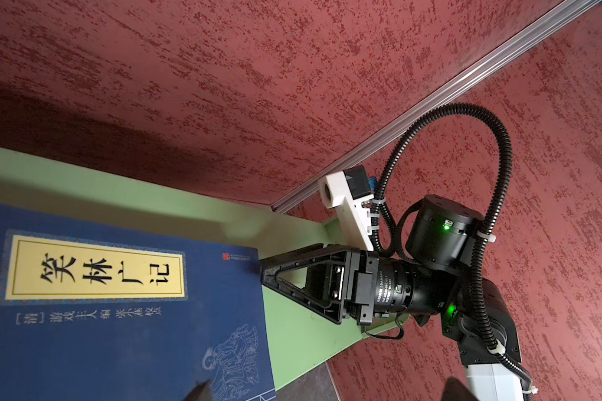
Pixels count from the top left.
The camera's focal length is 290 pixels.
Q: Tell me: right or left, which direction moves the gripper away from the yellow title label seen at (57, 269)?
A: Right.
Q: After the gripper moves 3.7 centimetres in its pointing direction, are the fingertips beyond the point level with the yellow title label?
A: No.
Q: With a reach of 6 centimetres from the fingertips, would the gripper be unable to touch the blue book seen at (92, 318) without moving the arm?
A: Yes.
